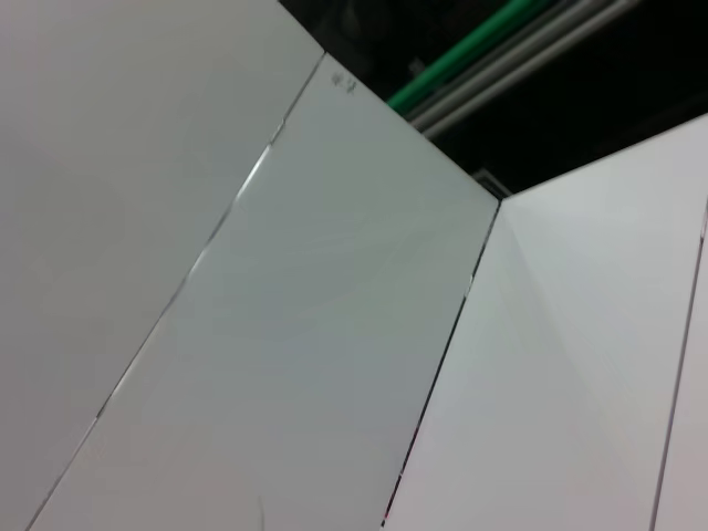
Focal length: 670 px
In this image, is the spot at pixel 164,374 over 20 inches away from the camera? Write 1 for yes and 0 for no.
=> 1
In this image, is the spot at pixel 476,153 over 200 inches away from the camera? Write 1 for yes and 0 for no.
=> 0
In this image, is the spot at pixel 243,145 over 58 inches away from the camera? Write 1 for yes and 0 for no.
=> 0
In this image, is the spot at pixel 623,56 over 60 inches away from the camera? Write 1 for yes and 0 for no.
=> 1
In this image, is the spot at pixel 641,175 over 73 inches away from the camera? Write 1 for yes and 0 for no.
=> 0
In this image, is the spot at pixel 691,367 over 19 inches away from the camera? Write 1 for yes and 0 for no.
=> 1
